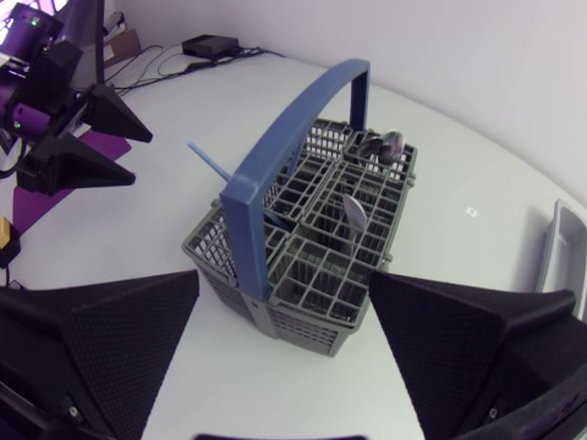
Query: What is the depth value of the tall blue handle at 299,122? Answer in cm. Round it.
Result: 14 cm
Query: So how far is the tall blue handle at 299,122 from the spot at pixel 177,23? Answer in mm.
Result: 1438 mm
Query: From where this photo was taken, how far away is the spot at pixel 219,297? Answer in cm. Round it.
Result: 29 cm
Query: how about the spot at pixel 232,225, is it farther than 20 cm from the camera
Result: no
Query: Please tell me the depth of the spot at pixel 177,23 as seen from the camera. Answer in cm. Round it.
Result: 106 cm
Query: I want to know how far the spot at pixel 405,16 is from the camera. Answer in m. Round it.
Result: 0.46 m
